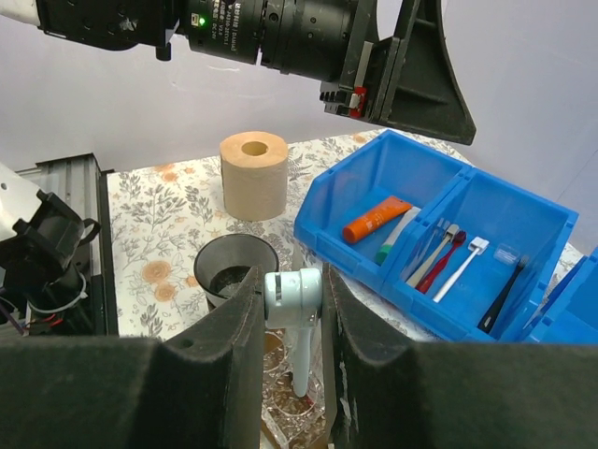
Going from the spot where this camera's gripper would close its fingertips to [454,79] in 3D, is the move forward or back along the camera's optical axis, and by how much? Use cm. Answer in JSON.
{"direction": "forward", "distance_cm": 8.5}

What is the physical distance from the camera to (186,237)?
0.567 meters

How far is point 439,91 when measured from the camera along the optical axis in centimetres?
23.8

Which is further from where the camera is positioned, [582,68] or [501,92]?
[501,92]

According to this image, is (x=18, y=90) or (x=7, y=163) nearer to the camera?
(x=18, y=90)

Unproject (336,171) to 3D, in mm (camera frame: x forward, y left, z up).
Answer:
(527, -54, 81)

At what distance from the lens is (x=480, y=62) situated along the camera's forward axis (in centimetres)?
72.2

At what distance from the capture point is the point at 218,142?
0.779 metres

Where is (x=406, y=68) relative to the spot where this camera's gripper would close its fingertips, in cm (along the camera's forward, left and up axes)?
(7.8, -6.8, 11.9)

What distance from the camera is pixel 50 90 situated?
59.5 cm

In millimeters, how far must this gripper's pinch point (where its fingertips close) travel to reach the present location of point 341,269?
384

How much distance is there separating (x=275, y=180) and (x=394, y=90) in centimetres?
35.0

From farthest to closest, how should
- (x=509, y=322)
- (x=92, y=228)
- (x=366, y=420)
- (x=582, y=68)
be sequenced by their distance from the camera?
1. (x=582, y=68)
2. (x=92, y=228)
3. (x=509, y=322)
4. (x=366, y=420)

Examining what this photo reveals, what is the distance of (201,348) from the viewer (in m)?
0.070

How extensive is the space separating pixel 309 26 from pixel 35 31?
1.711 feet

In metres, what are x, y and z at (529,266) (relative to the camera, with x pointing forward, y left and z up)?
(0.532, -0.336, -0.055)

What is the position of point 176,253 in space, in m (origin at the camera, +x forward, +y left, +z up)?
(0.542, 0.182, -0.036)

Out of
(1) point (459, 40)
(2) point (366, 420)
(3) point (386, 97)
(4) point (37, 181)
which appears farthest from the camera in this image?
(1) point (459, 40)

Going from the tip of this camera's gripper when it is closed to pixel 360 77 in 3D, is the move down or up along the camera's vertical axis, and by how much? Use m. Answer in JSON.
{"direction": "up", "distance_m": 0.121}

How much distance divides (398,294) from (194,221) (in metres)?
0.335

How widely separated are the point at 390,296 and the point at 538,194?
0.412 metres

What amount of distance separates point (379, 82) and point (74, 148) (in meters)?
0.649

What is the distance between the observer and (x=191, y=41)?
247 mm

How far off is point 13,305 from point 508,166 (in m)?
0.836

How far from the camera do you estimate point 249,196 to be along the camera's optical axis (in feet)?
1.851

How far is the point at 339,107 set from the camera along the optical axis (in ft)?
0.865
